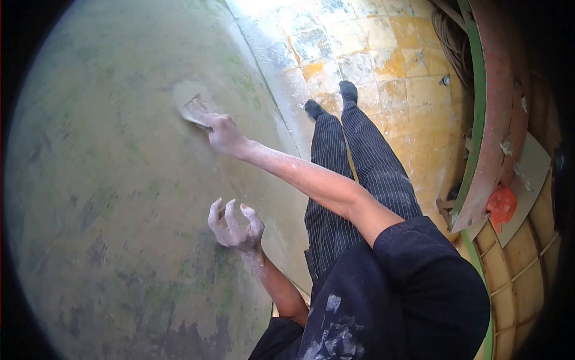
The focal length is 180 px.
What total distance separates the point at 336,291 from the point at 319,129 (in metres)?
0.887

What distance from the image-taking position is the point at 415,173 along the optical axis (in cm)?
123.5

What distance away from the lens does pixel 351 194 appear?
0.298 m

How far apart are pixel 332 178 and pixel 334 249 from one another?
244mm

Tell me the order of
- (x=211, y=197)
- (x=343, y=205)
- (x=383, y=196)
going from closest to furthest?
(x=343, y=205)
(x=211, y=197)
(x=383, y=196)

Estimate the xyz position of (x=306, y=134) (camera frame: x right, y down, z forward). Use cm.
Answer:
(13.1, -35.1, 114.0)

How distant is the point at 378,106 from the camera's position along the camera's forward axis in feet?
3.094

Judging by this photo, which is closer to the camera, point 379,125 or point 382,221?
point 382,221

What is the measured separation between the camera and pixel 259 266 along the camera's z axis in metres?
0.361

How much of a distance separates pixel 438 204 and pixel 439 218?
0.959 ft

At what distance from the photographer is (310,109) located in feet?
3.286

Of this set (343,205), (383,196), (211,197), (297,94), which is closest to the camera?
(343,205)

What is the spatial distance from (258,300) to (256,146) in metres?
0.370

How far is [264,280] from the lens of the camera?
368mm

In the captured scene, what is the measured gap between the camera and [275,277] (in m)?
0.373

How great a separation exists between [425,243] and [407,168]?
53.37 inches

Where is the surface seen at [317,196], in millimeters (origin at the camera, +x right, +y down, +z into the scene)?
(59, 14, 338)

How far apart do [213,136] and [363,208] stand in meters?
0.307

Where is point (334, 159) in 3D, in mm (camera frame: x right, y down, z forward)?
(214, -133, 792)

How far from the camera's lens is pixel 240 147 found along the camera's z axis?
0.345 meters

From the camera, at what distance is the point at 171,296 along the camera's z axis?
0.197 metres

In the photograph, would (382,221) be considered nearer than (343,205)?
Yes

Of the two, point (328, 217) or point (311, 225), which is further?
point (311, 225)
